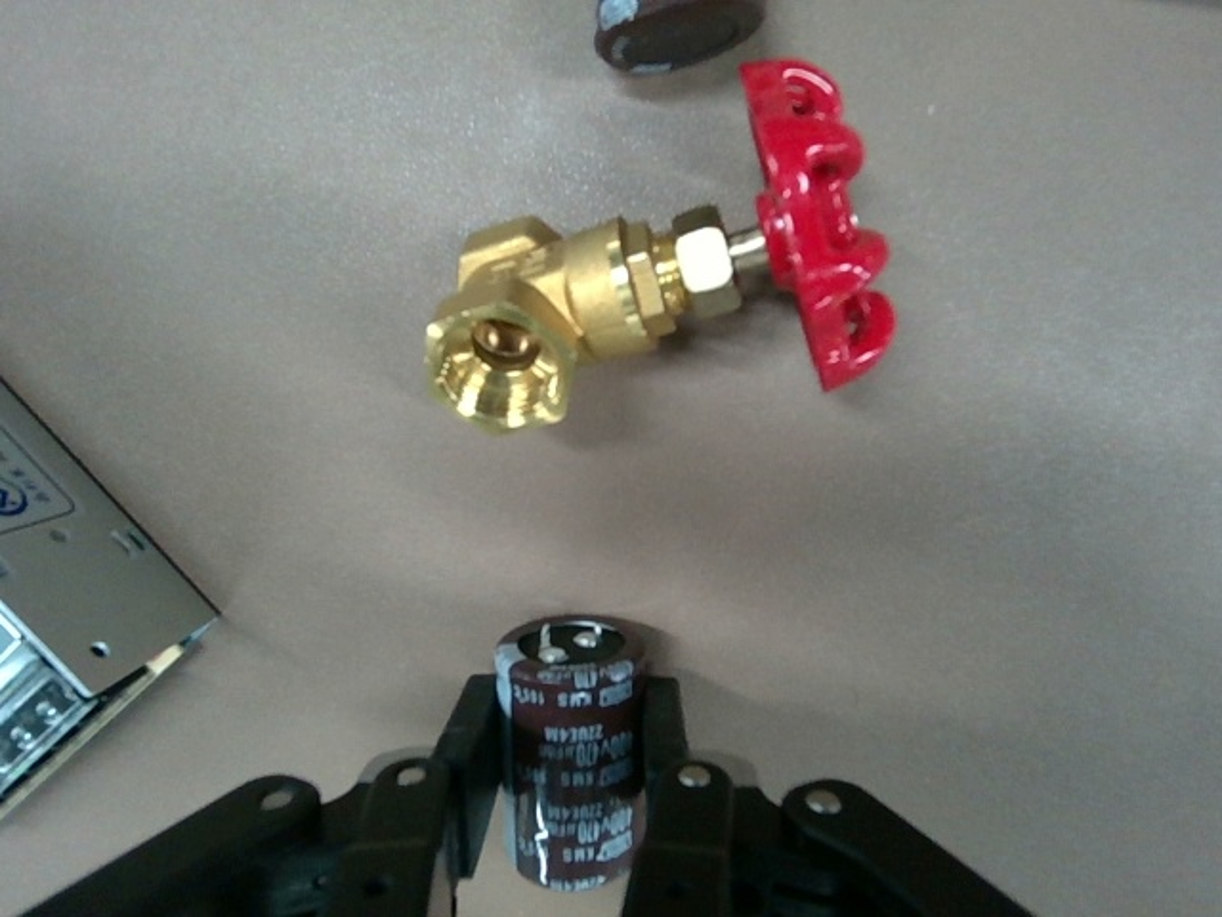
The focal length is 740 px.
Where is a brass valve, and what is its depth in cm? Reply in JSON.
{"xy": [545, 304], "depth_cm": 11.8}
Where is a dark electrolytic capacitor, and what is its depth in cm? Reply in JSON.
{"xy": [569, 673], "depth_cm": 13.7}
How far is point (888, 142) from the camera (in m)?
0.139
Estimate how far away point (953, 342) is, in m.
0.144
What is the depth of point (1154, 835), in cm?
15.9
